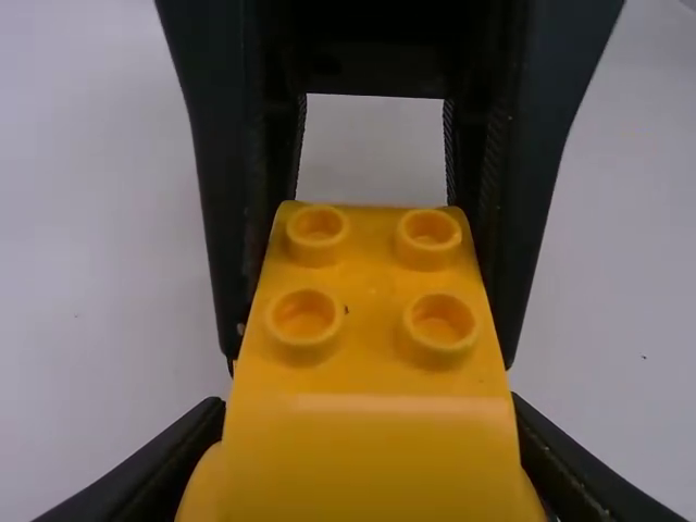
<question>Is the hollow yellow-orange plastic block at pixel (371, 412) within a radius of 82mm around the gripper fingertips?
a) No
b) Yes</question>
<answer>b</answer>
